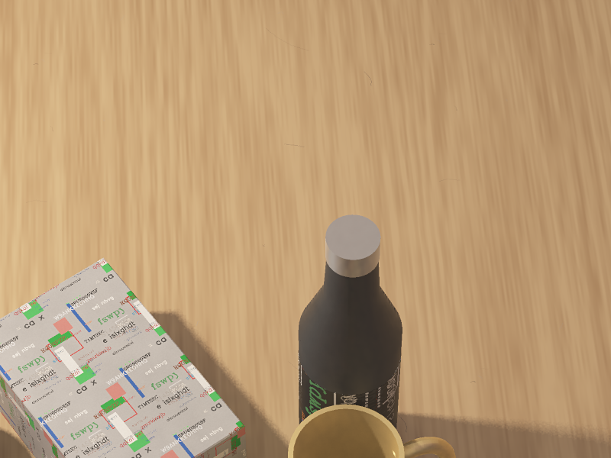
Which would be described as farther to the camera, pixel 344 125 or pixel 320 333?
pixel 344 125

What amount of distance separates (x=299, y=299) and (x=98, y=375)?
0.168 m

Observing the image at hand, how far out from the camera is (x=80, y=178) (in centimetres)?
158.6

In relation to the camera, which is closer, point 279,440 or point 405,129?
point 279,440

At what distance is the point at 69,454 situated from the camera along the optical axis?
1.390 m

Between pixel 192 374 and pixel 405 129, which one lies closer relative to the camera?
pixel 192 374

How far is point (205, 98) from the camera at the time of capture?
5.332 feet

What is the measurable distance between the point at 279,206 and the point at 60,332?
204 millimetres

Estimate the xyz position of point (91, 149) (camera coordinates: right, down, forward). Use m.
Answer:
(-0.146, -0.054, 1.599)

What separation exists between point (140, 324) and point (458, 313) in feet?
0.710

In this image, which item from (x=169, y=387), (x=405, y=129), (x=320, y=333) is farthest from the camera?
(x=405, y=129)

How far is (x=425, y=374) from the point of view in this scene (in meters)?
1.496

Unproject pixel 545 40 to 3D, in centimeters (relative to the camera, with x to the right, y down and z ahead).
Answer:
(16.9, -13.3, 165.4)

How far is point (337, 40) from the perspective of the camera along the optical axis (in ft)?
5.428

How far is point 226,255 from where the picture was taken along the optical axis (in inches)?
61.00

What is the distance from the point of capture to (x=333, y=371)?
133.6cm

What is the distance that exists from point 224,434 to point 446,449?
0.133 metres

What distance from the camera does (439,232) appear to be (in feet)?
5.117

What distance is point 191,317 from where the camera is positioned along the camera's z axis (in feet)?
4.990

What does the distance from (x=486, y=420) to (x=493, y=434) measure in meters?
0.011

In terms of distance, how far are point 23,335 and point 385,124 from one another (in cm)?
31.7

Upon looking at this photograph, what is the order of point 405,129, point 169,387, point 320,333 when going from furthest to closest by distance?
point 405,129, point 169,387, point 320,333

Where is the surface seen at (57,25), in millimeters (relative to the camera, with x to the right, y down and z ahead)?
(-175, -144, 1663)
